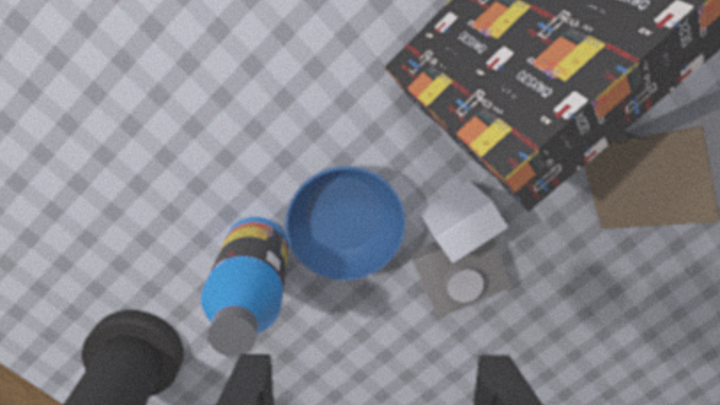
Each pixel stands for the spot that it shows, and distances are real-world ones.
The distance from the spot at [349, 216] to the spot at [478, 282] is 12.8 cm.
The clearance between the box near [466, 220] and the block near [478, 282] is 0.6 cm.
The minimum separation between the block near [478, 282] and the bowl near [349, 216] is 2.6 cm.
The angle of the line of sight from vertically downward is 18°.
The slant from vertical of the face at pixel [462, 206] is 0°.
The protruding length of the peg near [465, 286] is 1.2 cm.
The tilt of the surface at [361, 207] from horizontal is 0°.
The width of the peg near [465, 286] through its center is 3.2 cm.
